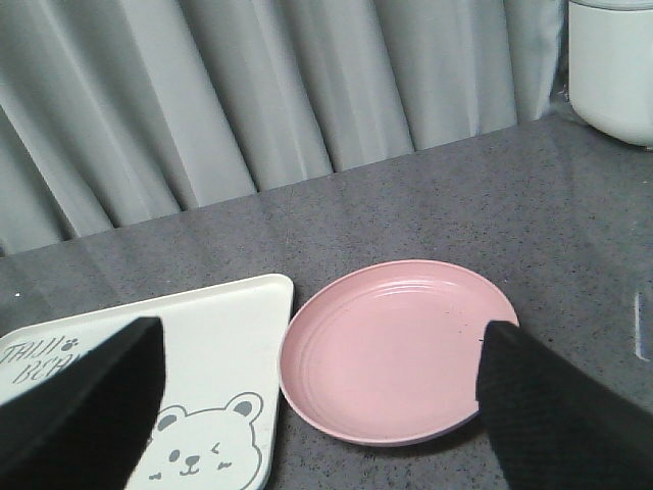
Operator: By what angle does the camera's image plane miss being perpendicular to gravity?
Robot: 59 deg
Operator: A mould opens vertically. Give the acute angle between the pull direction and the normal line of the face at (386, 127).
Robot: 85 deg
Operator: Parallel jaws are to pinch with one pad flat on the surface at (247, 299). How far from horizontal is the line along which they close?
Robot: 88 deg
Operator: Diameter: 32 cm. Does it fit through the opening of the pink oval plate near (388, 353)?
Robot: No
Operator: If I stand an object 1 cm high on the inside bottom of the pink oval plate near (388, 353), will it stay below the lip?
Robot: Yes
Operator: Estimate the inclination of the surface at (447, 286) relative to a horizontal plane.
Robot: 34 deg
